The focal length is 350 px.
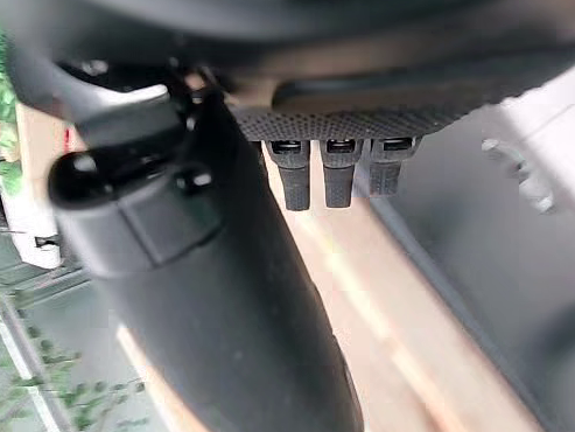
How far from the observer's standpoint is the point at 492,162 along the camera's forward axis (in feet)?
1.786

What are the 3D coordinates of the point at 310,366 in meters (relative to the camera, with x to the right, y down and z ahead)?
(0.005, 0.034, 0.077)

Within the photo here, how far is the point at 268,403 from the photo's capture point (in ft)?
0.239

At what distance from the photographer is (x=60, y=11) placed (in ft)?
0.149

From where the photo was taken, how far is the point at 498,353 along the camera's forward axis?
31.3cm

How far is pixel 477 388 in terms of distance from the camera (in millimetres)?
277

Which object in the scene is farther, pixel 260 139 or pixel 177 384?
pixel 260 139

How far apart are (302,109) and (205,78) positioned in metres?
0.019

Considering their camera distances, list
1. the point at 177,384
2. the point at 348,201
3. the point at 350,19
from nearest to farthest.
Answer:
the point at 350,19
the point at 177,384
the point at 348,201

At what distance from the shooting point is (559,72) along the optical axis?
2.25 inches

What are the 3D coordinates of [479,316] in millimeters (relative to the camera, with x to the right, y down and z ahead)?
(185, 97, 328)

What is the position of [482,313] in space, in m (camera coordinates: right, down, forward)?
(0.191, 0.095, 0.333)

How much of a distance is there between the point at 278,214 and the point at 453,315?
298 millimetres

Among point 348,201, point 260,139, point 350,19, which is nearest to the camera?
point 350,19

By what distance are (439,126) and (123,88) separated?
7.1cm

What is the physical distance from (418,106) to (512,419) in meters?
0.327

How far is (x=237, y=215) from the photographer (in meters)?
0.062

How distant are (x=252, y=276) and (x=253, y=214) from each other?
12 millimetres

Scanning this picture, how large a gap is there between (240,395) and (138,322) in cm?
2.6

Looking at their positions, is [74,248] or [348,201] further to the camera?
[348,201]

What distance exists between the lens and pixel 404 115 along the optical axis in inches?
3.02

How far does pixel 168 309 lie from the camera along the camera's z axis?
61 millimetres

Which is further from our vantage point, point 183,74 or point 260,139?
point 260,139
